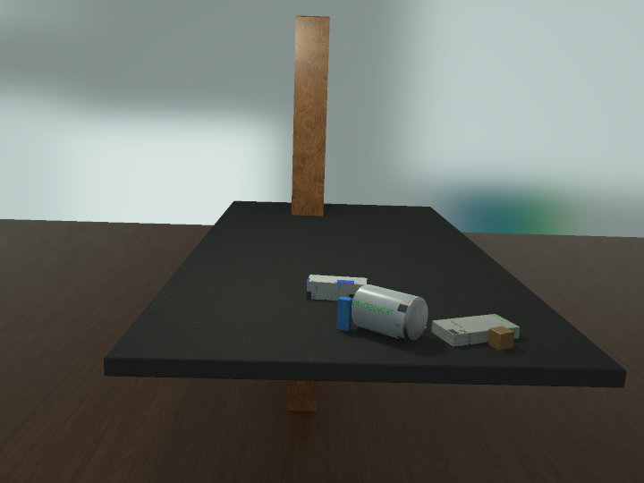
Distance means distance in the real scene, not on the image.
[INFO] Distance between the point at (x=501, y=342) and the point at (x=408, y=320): 15.1 centimetres
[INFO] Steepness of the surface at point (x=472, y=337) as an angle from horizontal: 89°
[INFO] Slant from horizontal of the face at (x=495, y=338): 90°
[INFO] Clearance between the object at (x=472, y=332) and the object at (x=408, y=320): 1.9 centimetres
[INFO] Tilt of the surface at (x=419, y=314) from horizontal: 90°
